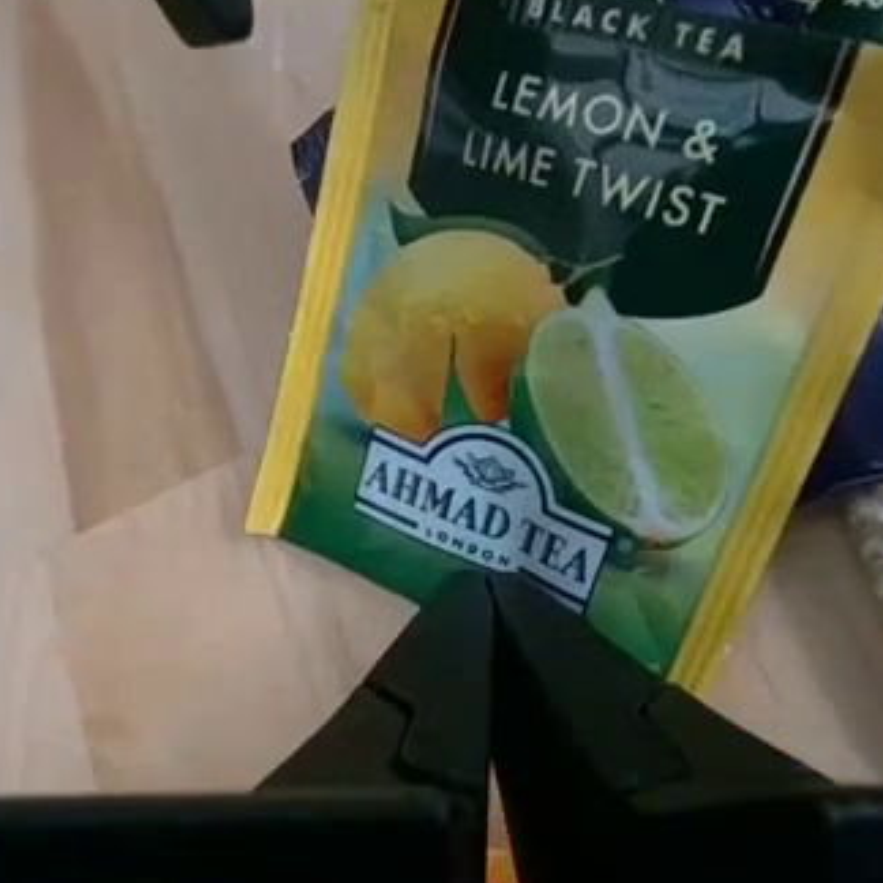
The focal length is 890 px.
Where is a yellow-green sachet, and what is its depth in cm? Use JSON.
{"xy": [630, 175], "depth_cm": 9.2}
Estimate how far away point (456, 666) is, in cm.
7.7
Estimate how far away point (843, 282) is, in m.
0.087
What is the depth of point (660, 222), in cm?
9.2
